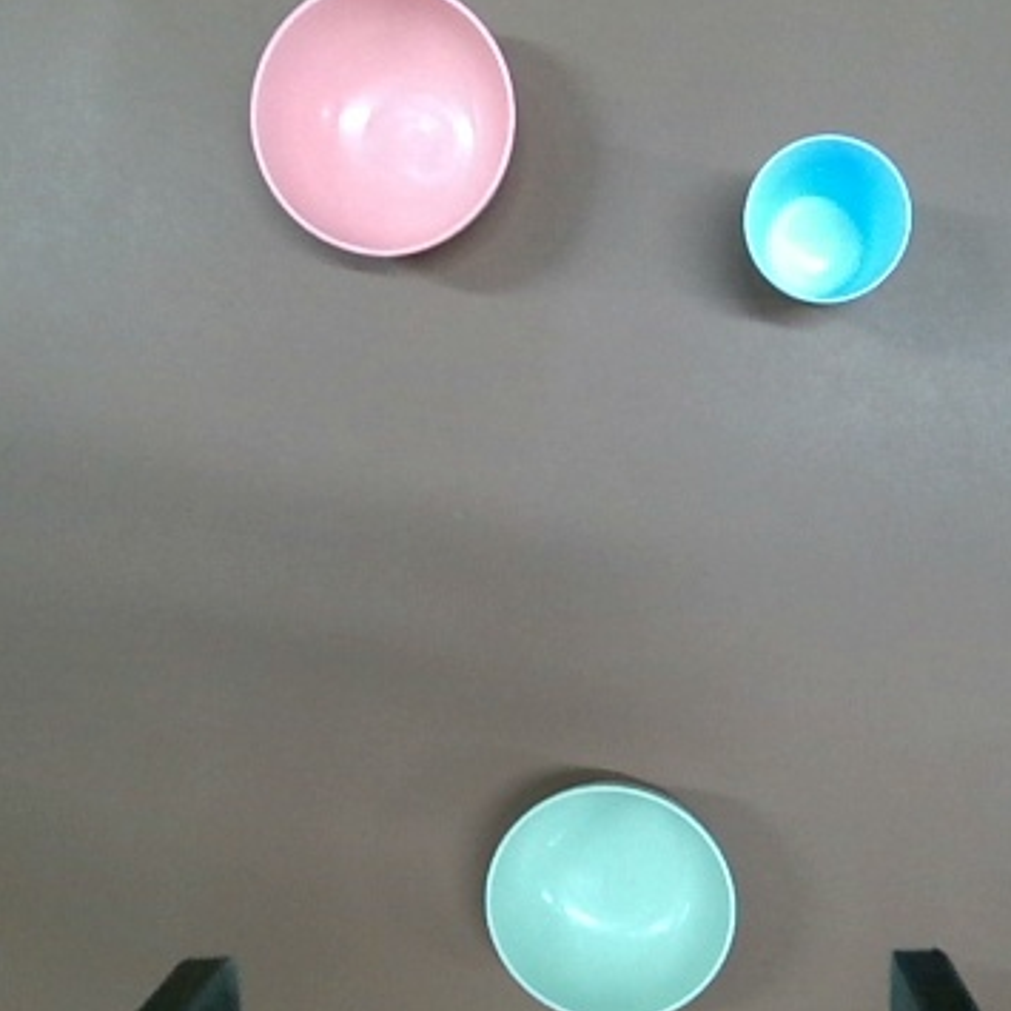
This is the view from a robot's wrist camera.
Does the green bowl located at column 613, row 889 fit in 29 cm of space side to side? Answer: yes
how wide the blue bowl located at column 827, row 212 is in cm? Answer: 8.4 cm
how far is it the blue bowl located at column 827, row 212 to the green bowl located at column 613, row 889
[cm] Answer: 39.1 cm
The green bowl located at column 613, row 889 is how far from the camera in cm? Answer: 63.3 cm
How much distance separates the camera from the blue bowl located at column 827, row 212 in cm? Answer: 57.0 cm
